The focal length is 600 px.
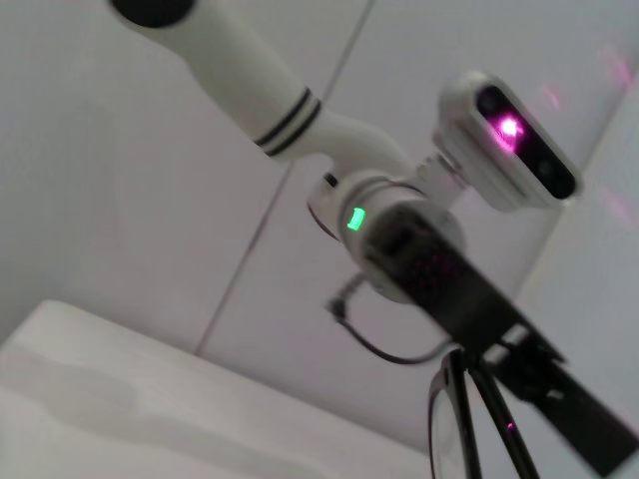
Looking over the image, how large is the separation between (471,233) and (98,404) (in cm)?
51.6

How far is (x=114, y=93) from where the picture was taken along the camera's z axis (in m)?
0.677

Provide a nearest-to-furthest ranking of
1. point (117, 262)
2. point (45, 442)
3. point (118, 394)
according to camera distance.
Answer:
1. point (45, 442)
2. point (118, 394)
3. point (117, 262)

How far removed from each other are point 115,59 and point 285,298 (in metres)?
0.345

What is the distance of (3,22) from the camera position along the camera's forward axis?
63.5 centimetres

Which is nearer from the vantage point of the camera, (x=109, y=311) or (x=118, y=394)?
(x=118, y=394)

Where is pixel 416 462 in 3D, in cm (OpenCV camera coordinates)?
(11.9, 29.1, 79.8)

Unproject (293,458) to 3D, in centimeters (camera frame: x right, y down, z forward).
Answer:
(-3.3, 21.7, 60.5)

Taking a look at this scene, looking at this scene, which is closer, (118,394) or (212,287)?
(118,394)

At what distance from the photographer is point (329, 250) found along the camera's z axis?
78.1 centimetres

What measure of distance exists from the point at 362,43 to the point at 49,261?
44.7 centimetres

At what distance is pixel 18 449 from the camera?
1.269 feet

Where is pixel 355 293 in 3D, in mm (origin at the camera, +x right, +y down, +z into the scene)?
(39, 70, 796)

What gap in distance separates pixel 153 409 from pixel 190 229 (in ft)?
0.821

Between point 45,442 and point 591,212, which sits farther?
point 591,212

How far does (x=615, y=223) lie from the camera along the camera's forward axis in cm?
74.7

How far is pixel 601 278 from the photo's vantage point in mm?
732

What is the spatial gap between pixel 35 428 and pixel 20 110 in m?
0.384

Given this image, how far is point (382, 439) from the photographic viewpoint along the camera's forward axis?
2.684ft

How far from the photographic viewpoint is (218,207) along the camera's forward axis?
0.733m

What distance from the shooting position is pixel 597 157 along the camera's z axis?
812 millimetres

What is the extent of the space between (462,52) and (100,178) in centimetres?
46.3

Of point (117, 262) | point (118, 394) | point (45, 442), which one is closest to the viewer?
point (45, 442)
